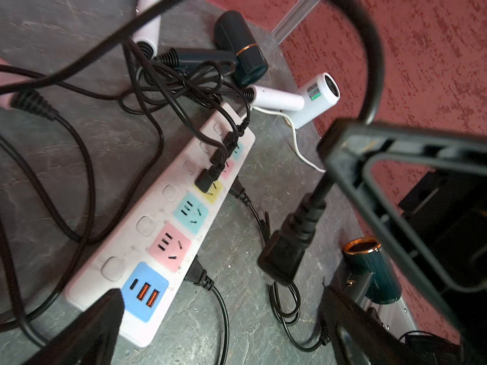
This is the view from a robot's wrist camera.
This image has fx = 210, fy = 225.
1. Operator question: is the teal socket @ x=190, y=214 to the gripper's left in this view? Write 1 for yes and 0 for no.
1
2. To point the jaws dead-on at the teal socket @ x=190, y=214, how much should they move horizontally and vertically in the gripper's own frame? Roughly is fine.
0.04m left and 0.04m down.
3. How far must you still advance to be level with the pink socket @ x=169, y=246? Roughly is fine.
Roughly 0.09m.
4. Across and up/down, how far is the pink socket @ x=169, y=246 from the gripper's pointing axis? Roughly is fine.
0.05m left and 0.06m down.
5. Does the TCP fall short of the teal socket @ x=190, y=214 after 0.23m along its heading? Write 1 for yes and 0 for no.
0
